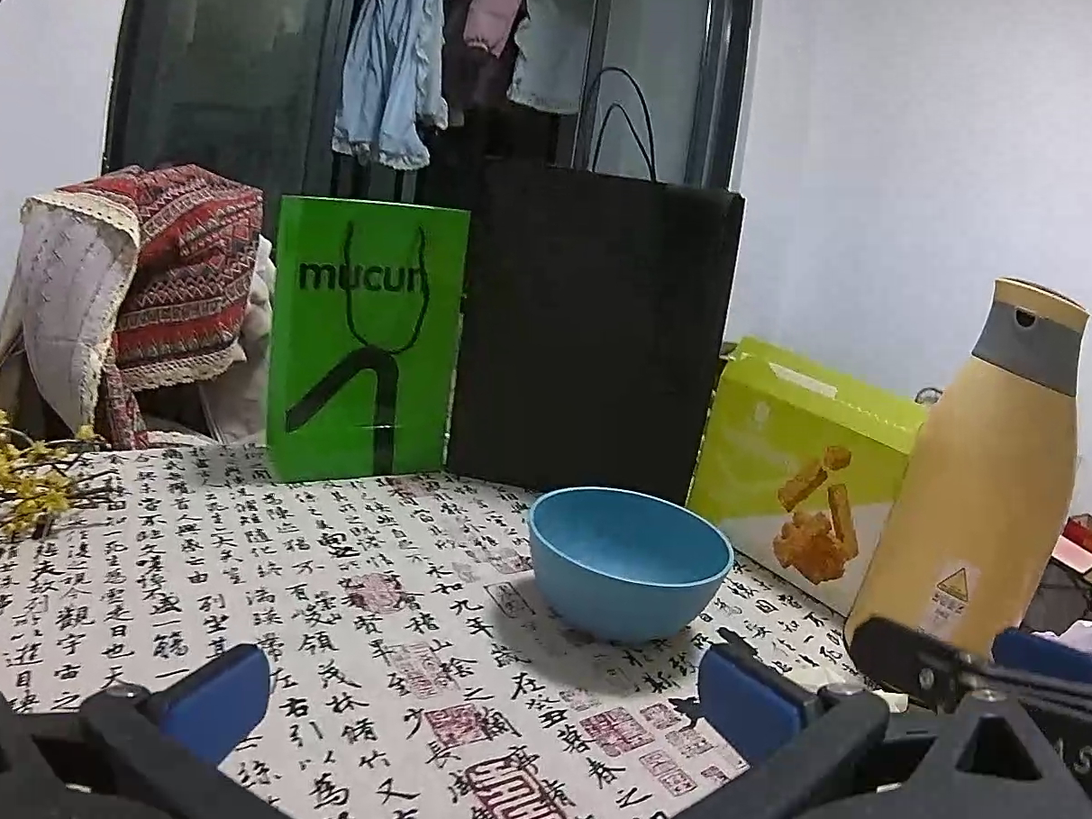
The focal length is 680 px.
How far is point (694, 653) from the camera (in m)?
0.471
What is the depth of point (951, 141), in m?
2.017
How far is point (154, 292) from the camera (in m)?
1.018
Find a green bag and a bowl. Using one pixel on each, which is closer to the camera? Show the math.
Green bag: at (368, 276), depth ≈ 60.4 cm
Bowl: at (614, 589), depth ≈ 41.7 cm
Compare the depths: 41.7 < 60.4
Answer: bowl
